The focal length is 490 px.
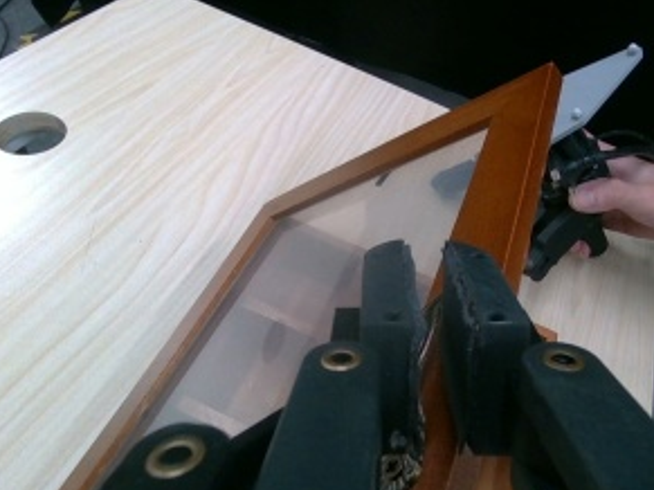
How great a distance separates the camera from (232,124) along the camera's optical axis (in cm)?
44.8

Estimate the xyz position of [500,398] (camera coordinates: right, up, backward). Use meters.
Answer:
(0.028, -0.025, -0.076)

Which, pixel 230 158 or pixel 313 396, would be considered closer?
pixel 313 396

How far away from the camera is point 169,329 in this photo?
32.4cm

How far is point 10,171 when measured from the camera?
38.5 centimetres

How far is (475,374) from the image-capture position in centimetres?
7.6

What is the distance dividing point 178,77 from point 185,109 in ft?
0.145

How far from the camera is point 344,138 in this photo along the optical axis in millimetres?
461

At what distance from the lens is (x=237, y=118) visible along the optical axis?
1.492 feet

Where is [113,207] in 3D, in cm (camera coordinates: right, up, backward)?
(-15.6, 2.7, -37.7)

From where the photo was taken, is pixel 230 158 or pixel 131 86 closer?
pixel 230 158

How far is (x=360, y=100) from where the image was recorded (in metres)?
0.500

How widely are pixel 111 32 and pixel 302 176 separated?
0.252 metres

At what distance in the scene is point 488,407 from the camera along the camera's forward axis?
0.252ft

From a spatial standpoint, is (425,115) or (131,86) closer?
(131,86)

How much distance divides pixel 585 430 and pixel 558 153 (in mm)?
282

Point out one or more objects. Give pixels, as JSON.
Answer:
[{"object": "glass-paned lid", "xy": [513, 174]}]

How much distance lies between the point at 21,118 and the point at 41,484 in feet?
0.961
